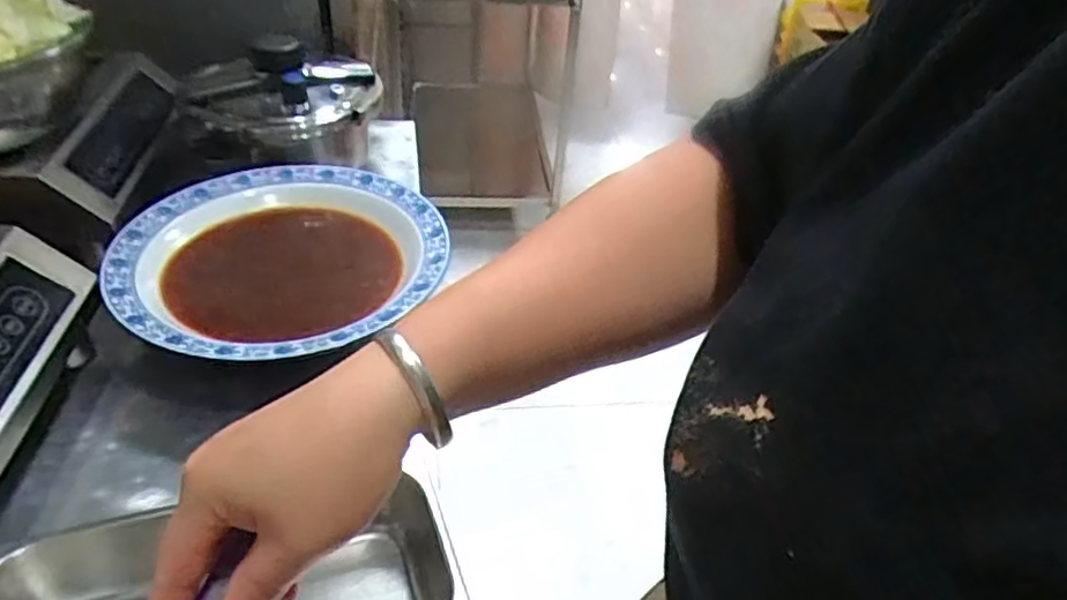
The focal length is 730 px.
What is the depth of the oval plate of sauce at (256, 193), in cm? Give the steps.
Edges: (101, 263), (450, 263)
True span ≈ 40.0 cm
Apparent span = 450 - 101 = 349 px
Depth = focal length · true span / apparent span = 730 · 40.0 / 349 = 83.7 cm
